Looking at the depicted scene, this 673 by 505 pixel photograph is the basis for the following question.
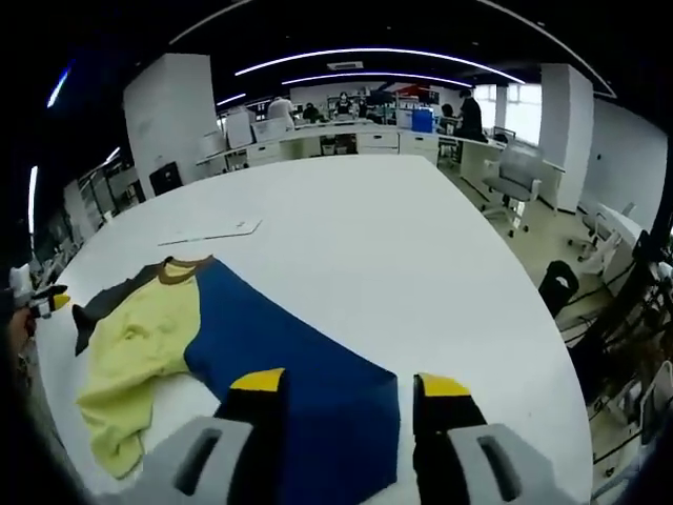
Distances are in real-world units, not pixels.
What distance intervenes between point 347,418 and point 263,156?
2363 mm

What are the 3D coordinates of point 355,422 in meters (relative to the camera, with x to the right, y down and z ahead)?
(0.007, 0.112, 0.137)

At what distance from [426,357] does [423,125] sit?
7.890 ft

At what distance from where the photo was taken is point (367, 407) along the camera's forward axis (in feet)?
0.48

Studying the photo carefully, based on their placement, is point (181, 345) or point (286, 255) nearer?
point (181, 345)

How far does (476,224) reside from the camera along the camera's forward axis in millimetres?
356

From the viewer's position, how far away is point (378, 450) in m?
0.12

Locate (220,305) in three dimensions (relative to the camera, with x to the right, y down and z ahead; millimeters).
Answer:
(-157, 43, 242)

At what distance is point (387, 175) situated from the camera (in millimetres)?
582

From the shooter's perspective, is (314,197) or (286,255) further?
(314,197)

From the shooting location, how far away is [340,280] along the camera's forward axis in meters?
0.27

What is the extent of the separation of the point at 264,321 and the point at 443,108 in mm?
4193

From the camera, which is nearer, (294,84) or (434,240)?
(434,240)

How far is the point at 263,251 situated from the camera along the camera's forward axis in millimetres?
332

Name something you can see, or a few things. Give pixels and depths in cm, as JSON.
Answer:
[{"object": "white desk", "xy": [368, 231], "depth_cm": 35.2}]

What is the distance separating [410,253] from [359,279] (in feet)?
0.29

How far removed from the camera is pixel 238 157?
2.88m

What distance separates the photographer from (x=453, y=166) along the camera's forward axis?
11.122 ft
